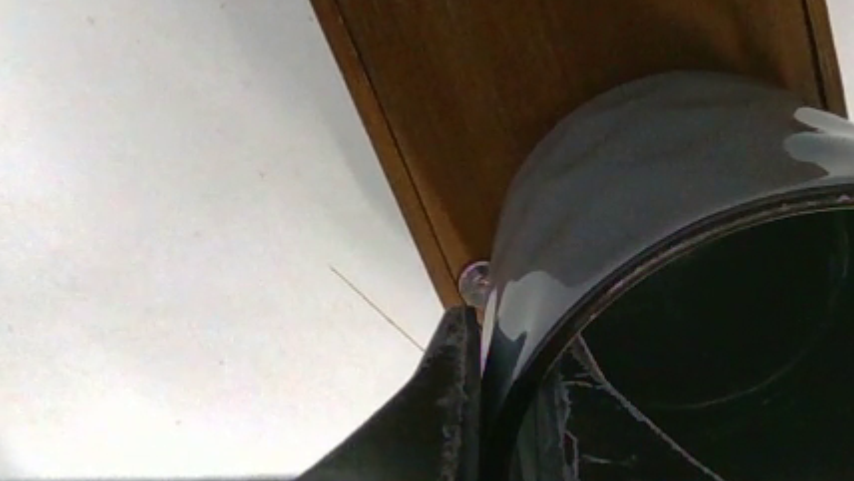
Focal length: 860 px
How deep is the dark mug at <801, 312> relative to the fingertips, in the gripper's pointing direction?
2.3 centimeters

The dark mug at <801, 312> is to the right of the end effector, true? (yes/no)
Yes

